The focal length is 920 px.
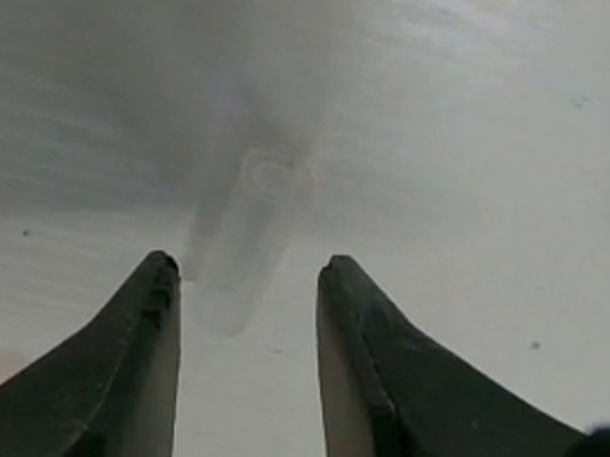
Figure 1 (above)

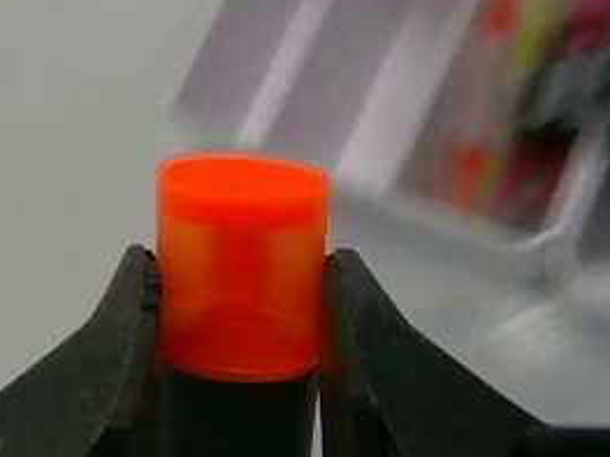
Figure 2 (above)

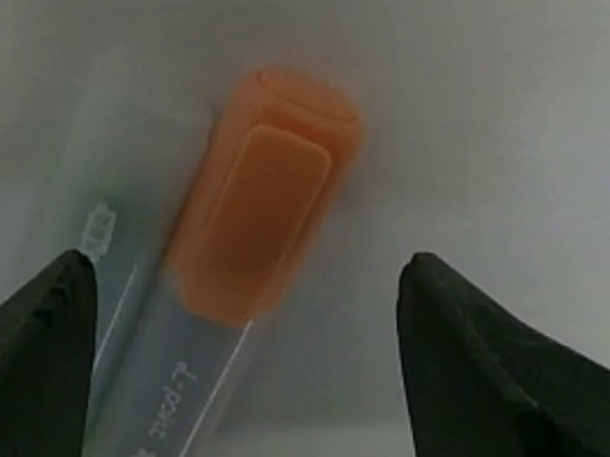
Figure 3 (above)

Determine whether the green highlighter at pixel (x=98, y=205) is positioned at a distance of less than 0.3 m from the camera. Yes.
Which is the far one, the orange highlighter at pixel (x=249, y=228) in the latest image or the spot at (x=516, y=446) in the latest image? The orange highlighter at pixel (x=249, y=228) in the latest image.
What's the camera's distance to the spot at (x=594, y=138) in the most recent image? About 0.16 m.
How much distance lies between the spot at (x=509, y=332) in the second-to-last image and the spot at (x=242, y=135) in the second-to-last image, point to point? About 0.13 m.
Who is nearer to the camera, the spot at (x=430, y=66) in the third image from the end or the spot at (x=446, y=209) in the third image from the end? The spot at (x=430, y=66) in the third image from the end.
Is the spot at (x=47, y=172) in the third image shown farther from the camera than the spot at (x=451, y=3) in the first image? Yes.
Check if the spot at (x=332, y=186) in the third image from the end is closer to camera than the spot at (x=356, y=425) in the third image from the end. No.
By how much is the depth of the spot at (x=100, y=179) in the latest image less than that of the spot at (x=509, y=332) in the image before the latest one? 0.20 m.
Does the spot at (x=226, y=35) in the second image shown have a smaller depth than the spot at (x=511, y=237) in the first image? No.
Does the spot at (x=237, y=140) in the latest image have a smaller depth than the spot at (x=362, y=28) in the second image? Yes.
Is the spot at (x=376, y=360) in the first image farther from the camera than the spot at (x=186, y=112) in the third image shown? No.
